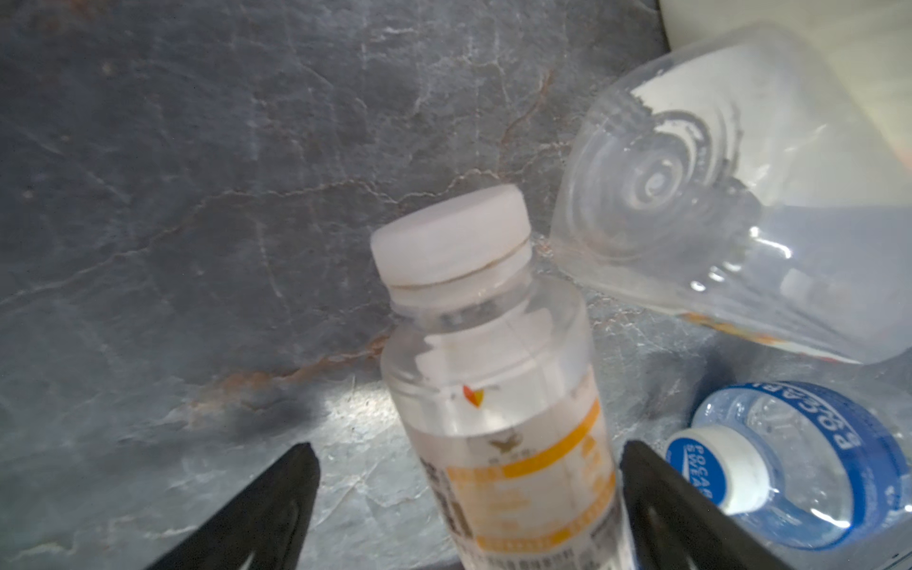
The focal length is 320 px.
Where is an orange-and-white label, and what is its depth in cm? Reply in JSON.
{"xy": [524, 483], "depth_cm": 7.2}
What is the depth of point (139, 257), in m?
0.087
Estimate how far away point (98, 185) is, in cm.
8.2
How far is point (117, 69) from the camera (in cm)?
7.9
